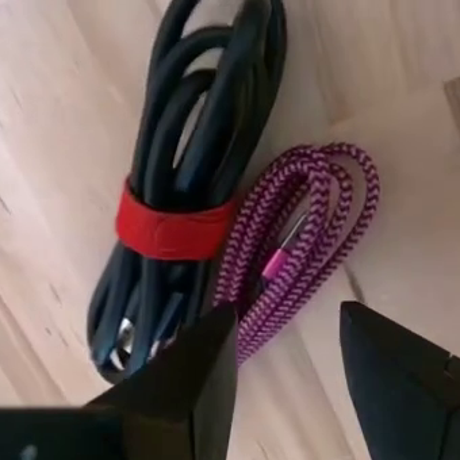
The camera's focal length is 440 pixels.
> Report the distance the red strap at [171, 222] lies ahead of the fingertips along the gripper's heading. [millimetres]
About 7 mm.
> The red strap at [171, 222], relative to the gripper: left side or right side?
Left.
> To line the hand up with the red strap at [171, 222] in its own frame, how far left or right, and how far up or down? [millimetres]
Left 30 mm, up 24 mm.
